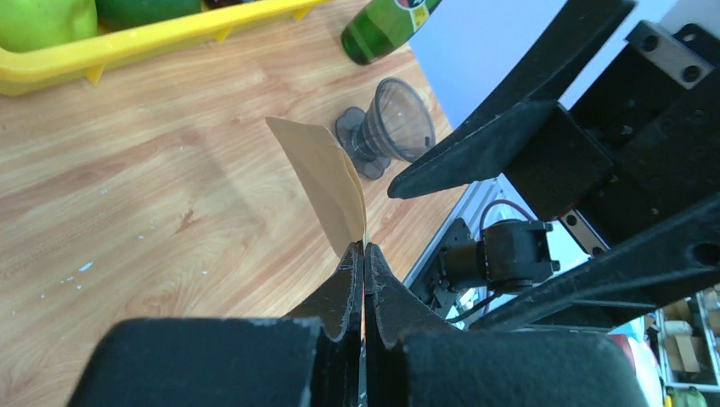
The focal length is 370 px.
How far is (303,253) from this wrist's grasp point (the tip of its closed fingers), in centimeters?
23.2

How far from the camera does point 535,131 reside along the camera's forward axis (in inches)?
7.24

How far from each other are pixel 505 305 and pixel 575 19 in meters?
0.119

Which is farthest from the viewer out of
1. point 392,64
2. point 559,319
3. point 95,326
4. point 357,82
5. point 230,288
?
point 392,64

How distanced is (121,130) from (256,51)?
0.569 feet

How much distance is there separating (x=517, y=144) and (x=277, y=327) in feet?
0.596

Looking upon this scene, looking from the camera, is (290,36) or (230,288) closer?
(230,288)

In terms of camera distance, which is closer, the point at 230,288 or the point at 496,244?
the point at 230,288

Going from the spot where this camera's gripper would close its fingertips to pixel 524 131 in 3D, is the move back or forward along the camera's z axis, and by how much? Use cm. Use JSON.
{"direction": "forward", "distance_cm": 2.9}

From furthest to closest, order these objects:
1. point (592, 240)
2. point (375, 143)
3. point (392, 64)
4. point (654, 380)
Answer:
point (654, 380)
point (392, 64)
point (375, 143)
point (592, 240)

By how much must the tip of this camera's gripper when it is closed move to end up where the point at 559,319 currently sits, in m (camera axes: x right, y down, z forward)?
(0.084, 0.031, 0.007)

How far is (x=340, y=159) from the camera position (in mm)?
163

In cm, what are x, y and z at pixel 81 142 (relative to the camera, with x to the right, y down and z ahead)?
(-20.2, -4.6, 25.8)

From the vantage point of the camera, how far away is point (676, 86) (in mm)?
145

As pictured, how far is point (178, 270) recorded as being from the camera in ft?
0.927

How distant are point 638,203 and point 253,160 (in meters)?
0.306

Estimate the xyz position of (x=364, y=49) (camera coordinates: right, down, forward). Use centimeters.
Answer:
(-0.3, -21.3, 49.5)

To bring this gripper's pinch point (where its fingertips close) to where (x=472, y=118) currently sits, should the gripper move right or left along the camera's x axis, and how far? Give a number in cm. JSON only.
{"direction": "right", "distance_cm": 4.9}

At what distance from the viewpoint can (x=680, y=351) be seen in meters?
3.605

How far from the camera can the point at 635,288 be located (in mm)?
146

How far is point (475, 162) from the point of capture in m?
0.182

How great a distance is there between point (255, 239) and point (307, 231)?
0.199 ft

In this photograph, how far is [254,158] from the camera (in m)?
0.358

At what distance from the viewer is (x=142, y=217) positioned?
274mm

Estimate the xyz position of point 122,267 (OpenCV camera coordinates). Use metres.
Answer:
(-0.172, 0.043, 0.256)

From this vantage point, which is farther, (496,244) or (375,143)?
(496,244)

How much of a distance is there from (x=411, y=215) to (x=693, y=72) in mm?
392
